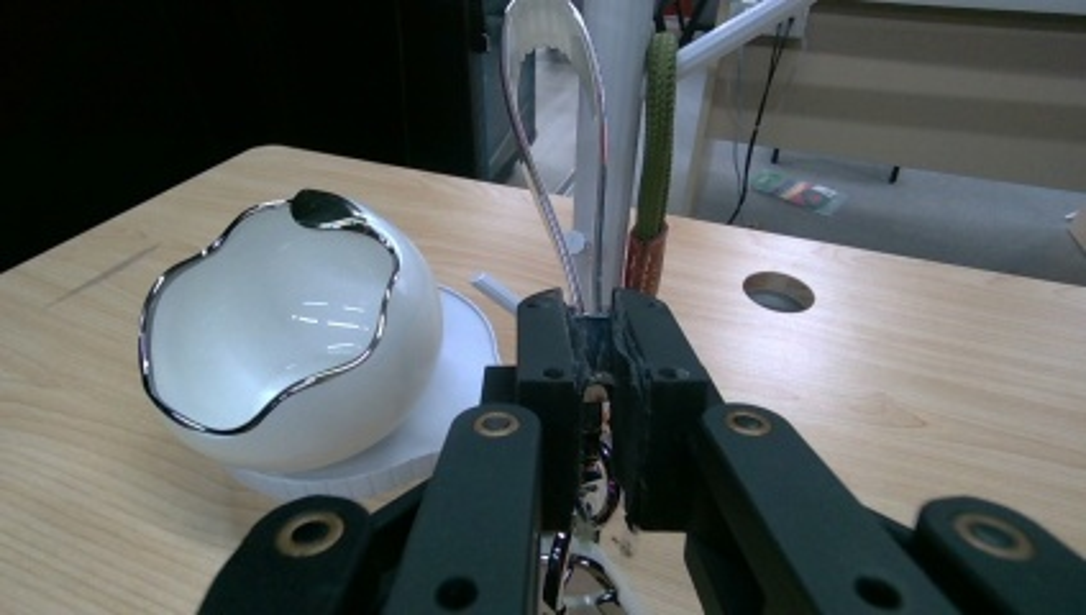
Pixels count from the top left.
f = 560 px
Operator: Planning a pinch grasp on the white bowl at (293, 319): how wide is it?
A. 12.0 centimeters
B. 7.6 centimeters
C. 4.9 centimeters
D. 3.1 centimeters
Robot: A
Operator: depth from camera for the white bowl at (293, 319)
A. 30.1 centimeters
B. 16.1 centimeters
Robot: A
